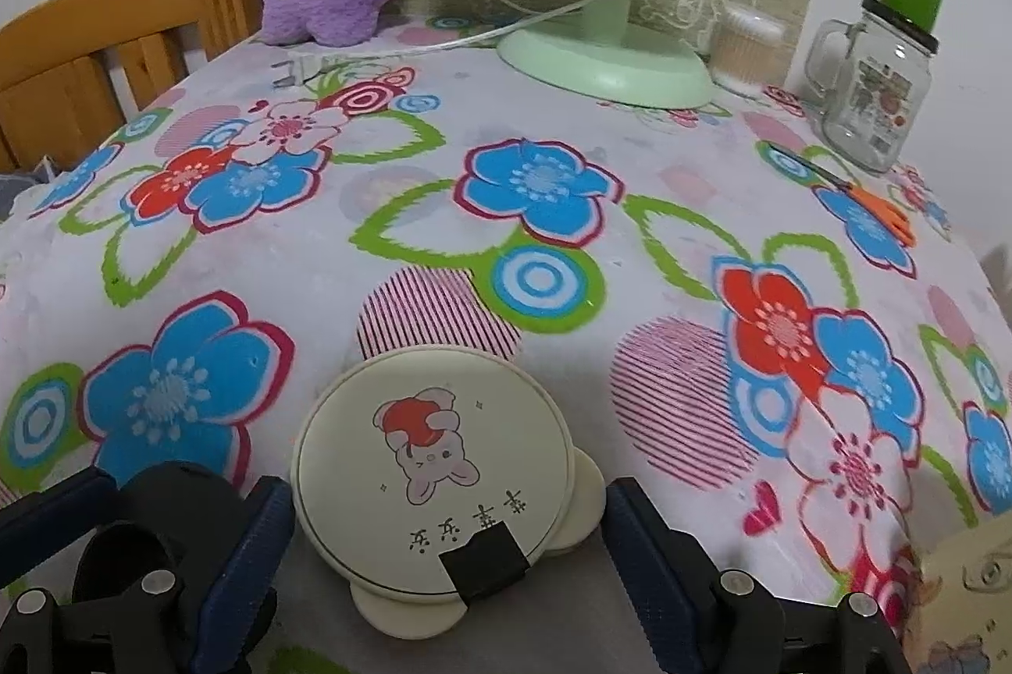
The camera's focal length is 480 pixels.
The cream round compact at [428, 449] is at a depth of 0.119 meters.
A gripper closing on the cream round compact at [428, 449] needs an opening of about 0.070 meters.
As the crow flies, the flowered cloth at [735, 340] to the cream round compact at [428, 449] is 0.121 meters.
